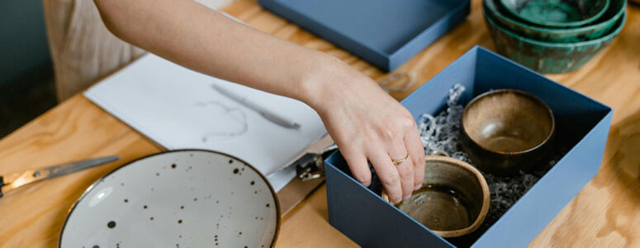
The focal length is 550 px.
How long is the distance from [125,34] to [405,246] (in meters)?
0.46

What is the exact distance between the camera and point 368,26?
3.27ft

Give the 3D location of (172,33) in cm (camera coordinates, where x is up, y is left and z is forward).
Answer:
(12, 19, 70)

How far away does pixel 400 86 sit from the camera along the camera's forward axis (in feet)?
2.96

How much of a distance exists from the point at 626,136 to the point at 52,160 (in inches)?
33.3

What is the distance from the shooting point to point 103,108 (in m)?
0.89

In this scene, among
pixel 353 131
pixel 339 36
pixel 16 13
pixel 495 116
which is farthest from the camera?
pixel 16 13

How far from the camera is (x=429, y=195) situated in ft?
2.37

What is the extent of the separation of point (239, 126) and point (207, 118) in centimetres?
6

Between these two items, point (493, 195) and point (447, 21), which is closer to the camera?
point (493, 195)

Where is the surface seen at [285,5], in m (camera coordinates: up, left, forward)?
(0.22, 0.07, 1.03)

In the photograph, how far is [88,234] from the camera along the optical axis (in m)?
0.71

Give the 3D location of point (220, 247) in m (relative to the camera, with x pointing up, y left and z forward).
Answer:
(-0.16, 0.12, 0.69)

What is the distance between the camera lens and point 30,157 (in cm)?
82

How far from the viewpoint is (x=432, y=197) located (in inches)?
28.3

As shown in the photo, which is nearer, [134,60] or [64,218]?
[64,218]

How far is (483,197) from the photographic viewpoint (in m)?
0.65

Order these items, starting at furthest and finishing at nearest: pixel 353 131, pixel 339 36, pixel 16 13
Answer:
pixel 16 13 > pixel 339 36 > pixel 353 131

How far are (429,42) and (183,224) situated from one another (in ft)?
1.75

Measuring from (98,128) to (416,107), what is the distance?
19.5 inches

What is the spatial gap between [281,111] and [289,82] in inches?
8.7

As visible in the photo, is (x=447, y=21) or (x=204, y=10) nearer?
(x=204, y=10)

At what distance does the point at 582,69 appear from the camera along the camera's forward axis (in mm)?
911
